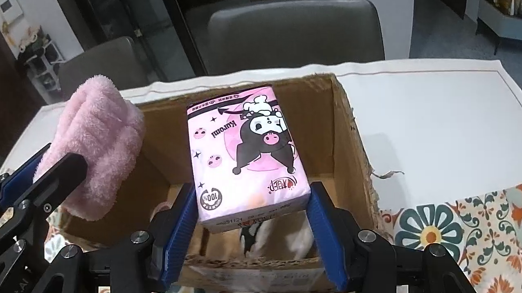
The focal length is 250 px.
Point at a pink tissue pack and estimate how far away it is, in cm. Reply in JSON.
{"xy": [249, 174], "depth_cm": 11.3}
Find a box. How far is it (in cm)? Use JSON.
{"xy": [315, 104], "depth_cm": 21.7}
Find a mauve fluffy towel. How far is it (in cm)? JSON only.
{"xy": [99, 126], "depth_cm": 12.9}
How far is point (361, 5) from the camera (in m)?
0.41
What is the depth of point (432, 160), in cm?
26.5
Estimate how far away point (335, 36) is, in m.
0.45
